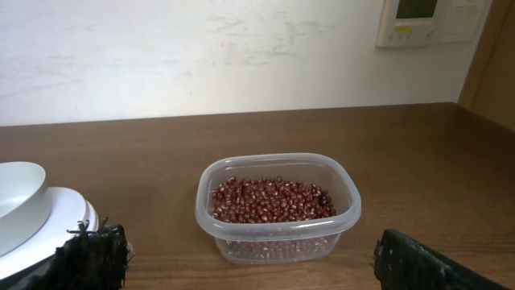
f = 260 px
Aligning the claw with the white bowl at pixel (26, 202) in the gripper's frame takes 21.6 cm left and 7.9 cm down.
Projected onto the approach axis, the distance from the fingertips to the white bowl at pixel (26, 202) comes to 12.5 cm.
